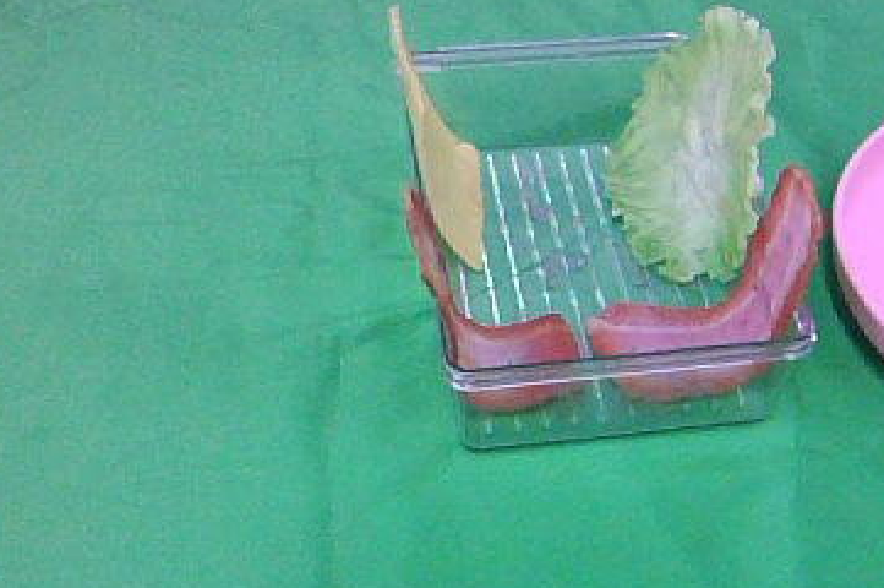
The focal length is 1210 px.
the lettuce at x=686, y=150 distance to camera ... 49.0 centimeters
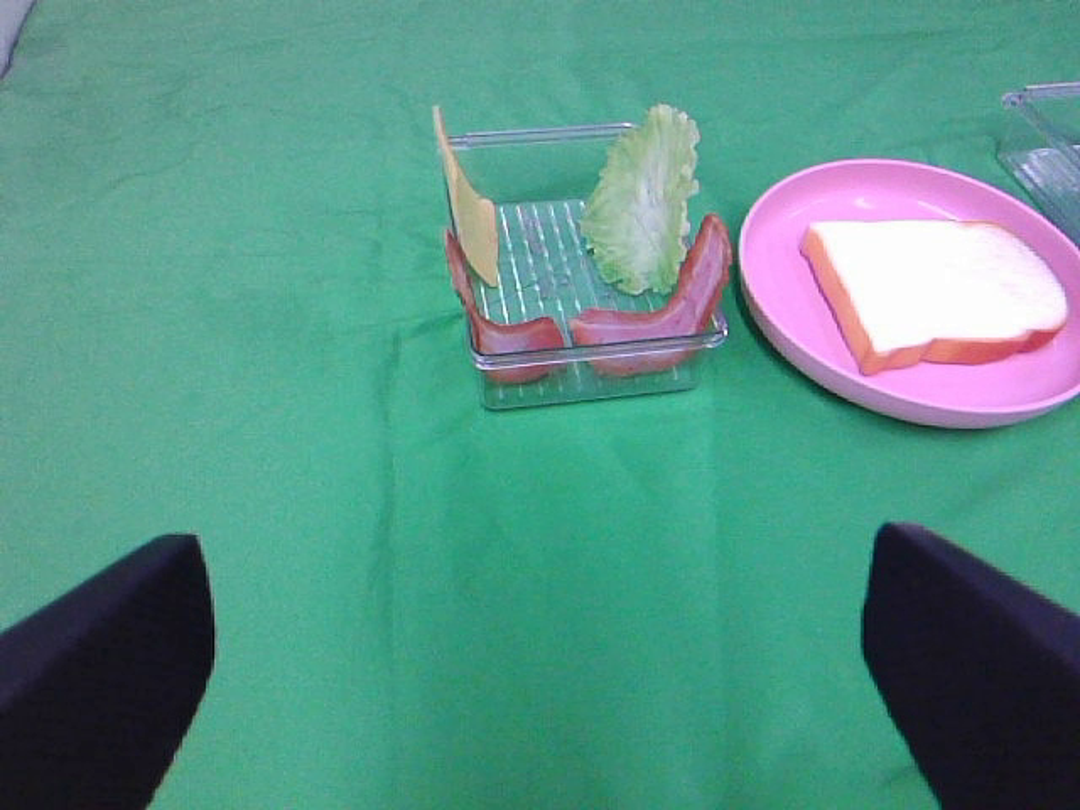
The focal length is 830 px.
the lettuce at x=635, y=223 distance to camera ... 49.5 centimeters
